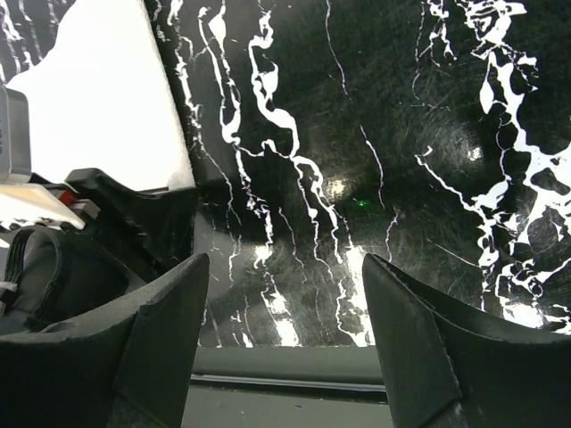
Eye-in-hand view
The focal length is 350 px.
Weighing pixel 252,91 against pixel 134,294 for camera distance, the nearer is pixel 134,294.
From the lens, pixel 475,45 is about 7.2 inches away.
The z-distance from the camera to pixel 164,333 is 3.8 inches.
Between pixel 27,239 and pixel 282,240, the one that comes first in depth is pixel 27,239.
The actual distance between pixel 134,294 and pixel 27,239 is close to 5.5 inches.
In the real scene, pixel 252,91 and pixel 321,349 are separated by 7.9 inches, point to point.
